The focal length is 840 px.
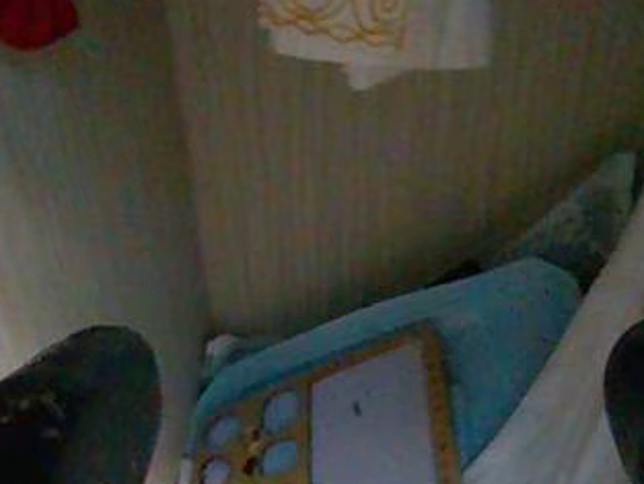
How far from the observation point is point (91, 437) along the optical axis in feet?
0.249

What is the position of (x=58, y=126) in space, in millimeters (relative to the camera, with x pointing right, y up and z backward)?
(-121, 52, -393)

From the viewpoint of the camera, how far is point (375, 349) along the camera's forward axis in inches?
24.65

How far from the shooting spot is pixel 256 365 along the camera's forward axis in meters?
0.662

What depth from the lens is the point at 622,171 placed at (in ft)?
2.068

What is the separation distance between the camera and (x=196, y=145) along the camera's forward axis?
622 millimetres

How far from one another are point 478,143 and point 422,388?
187 millimetres

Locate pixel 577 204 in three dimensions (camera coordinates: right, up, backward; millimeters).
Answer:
(197, 28, -650)

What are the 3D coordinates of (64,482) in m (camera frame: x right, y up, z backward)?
(-0.021, -0.020, -0.068)

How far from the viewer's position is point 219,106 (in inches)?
23.80

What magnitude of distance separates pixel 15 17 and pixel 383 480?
343 mm

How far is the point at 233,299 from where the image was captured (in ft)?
2.300

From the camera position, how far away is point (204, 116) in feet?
1.999

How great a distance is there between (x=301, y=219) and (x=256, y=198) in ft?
0.130

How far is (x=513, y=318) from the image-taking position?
612 mm
